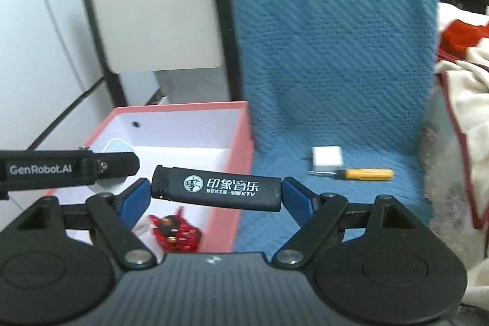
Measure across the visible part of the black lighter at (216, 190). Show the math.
Actual size ≈ 1.8 cm
Opposite edges: (215, 206), (218, 172)
Size in pixels = √((218 - 215)² + (206 - 172)²) = 34 px
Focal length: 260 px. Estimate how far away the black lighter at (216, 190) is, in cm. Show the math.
Depth = focal length × actual size / size in pixels = 260 × 1.8 / 34 = 13.8 cm
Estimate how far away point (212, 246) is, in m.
0.267
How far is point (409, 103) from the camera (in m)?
0.354
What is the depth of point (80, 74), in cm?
66.5
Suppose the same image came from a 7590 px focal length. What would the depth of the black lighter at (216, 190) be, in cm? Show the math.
Depth = focal length × actual size / size in pixels = 7590 × 1.8 / 34 = 401.8 cm
